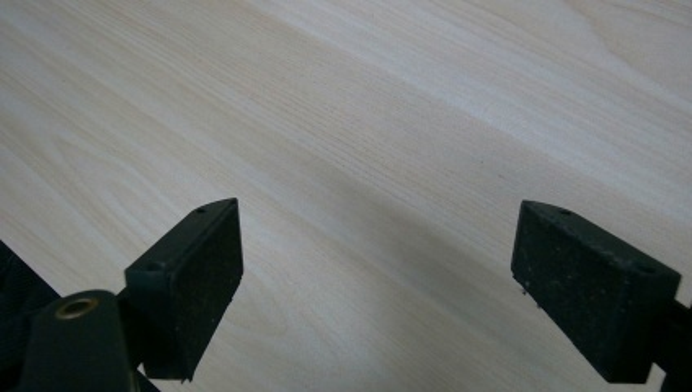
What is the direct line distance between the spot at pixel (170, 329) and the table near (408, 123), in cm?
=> Roughly 13 cm.
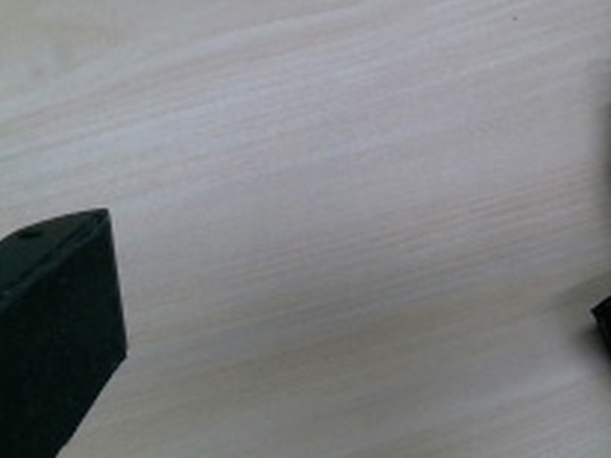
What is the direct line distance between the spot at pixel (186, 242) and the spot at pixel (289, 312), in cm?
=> Roughly 3 cm.
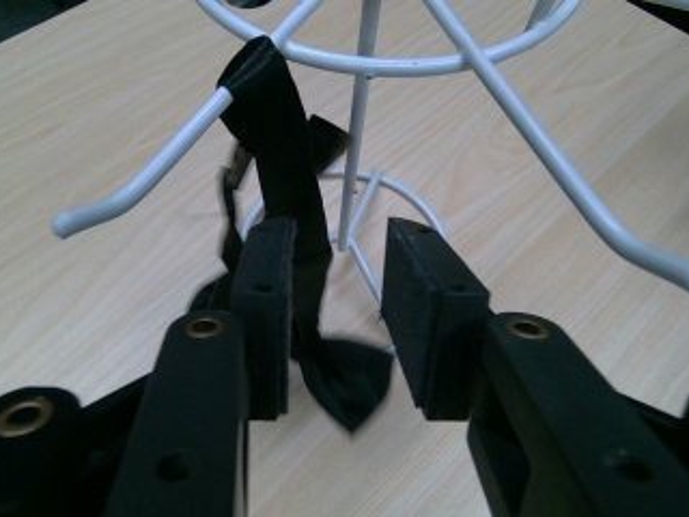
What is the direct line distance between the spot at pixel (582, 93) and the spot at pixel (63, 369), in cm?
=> Roughly 42 cm.
